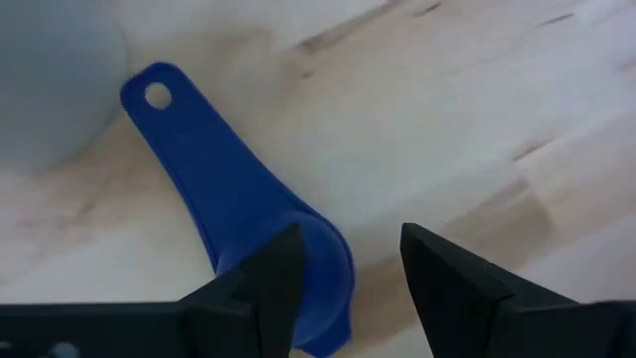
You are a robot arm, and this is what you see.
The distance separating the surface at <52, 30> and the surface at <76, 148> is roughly 2.2 in.
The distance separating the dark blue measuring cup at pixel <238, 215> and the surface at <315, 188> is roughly 1.3 in.
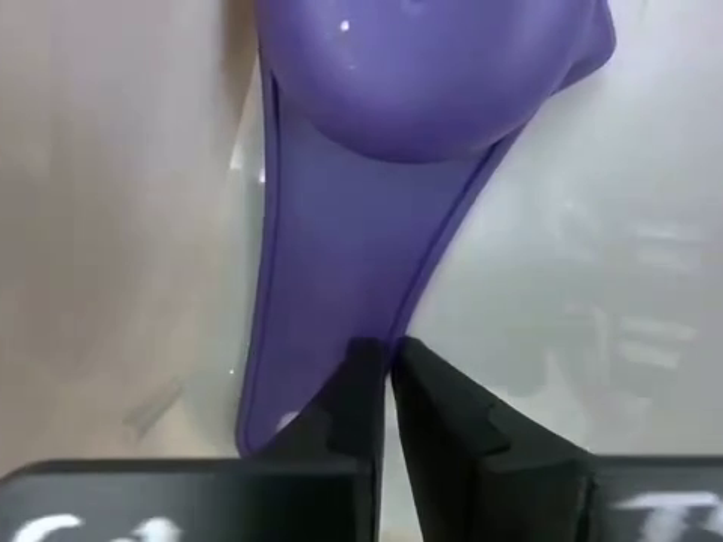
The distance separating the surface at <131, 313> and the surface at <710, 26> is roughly 4.1 in.
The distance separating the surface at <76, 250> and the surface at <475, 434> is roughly 3.1 in.
